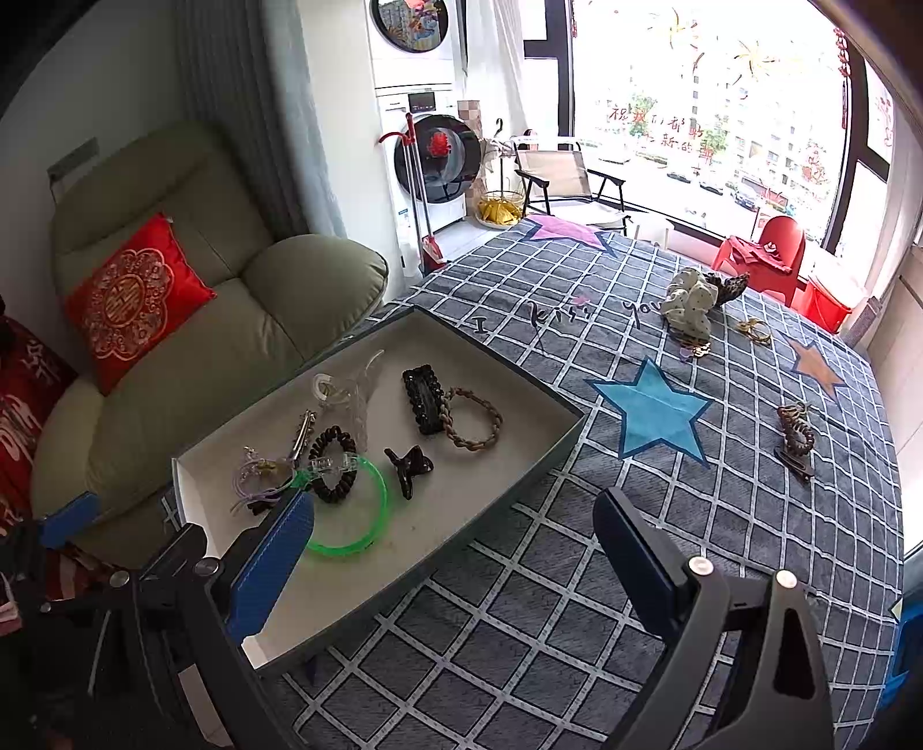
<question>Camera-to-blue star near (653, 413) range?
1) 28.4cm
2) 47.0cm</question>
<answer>1)</answer>
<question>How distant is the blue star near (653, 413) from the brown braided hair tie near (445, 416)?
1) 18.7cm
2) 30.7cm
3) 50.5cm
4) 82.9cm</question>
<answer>1)</answer>
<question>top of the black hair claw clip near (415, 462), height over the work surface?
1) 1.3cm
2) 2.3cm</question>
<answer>2)</answer>
